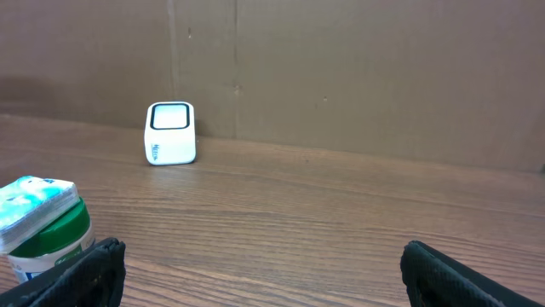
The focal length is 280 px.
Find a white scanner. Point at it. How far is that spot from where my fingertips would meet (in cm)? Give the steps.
Where the fingertips would meet: at (269, 254), depth ≈ 9.5 cm
White scanner: at (171, 132), depth ≈ 50.8 cm
Ahead = object depth - fingertip depth = 50.8 - 9.5 = 41.3 cm
Right of the fingertips ≈ -18.1 cm
Down from the fingertips ≈ -7.1 cm
Straight-line distance = √(ahead² + right² + down²) = √(41.3² + (-18.1)² + (-7.1)²) = 45.6 cm
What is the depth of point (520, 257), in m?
0.352
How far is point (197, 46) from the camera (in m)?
0.582
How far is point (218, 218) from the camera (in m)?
0.390
